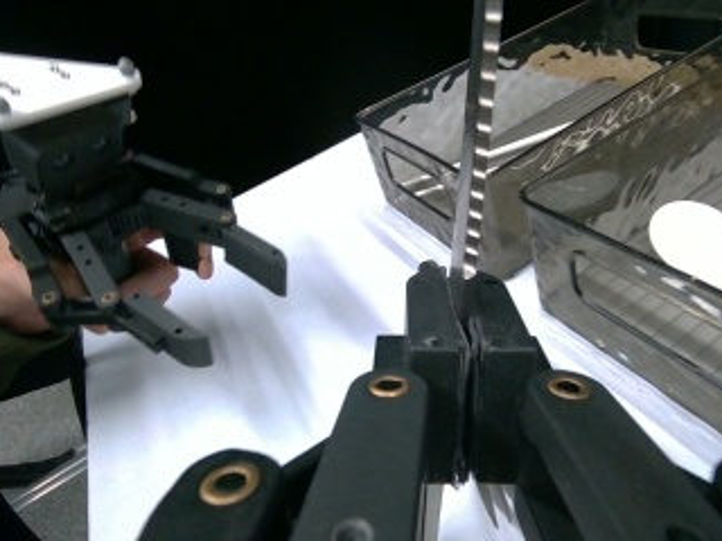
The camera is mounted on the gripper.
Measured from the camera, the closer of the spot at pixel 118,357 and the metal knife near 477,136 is the metal knife near 477,136.
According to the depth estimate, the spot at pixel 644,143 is two hundred forty-eight millimetres from the camera.
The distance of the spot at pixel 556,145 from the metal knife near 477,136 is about two hundred four millimetres.
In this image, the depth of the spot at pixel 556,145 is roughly two hundred fifty-nine millimetres.
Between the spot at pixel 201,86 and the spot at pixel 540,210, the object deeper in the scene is the spot at pixel 201,86.
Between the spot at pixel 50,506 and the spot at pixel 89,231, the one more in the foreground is the spot at pixel 89,231.
